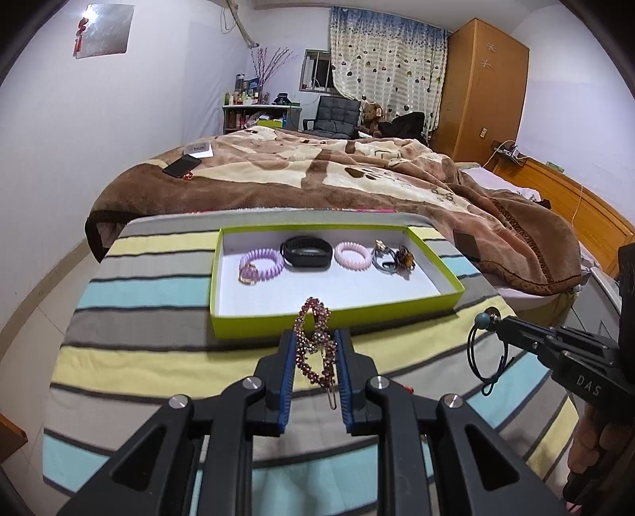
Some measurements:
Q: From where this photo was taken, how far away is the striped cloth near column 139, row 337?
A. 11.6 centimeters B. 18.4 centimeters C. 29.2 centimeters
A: B
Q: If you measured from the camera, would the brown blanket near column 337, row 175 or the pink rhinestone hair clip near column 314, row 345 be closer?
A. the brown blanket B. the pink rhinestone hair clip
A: B
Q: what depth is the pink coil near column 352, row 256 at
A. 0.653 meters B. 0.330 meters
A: B
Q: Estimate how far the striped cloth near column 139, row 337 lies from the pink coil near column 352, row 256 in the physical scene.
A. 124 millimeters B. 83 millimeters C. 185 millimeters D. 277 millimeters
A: D
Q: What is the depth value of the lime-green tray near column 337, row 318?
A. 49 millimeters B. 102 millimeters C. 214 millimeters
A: C
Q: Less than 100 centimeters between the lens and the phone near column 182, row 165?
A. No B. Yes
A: B
